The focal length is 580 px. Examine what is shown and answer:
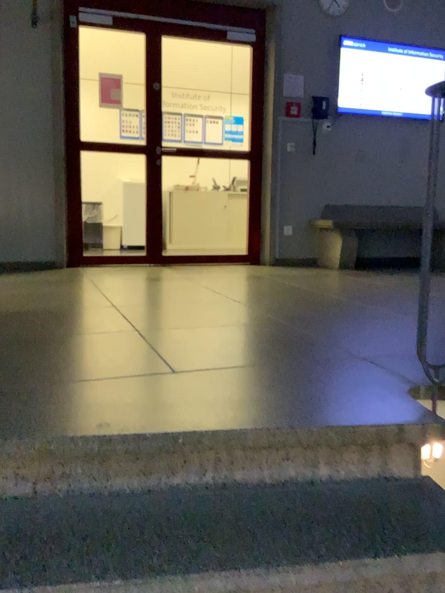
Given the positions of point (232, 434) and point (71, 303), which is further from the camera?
point (71, 303)

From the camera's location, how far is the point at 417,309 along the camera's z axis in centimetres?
193

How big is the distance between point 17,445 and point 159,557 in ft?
1.49

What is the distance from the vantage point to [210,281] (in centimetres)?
449

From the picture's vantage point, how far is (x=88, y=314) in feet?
9.85

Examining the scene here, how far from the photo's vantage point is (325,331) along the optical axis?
105 inches

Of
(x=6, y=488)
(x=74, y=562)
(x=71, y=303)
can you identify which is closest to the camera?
(x=74, y=562)

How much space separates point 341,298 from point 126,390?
2.14m

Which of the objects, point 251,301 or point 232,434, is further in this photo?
point 251,301

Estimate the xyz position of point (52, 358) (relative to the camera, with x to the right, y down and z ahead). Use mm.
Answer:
(-619, 225, 2151)

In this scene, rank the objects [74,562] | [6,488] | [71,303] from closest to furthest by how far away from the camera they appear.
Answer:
[74,562] → [6,488] → [71,303]

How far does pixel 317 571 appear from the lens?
124 cm

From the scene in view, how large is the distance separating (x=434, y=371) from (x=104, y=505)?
969 mm

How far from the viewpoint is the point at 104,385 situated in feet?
5.98

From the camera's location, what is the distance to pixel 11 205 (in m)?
4.82

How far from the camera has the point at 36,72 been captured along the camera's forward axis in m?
4.70

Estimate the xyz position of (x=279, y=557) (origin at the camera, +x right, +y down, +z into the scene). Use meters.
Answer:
(0.12, 0.55, 1.25)

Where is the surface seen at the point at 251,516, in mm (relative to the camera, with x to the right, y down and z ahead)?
(70, 525, 1413)

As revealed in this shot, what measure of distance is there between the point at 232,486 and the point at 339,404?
39cm

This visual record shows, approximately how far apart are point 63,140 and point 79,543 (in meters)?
4.21

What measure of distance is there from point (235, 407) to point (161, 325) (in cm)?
116

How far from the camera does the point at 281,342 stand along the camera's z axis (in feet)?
8.03
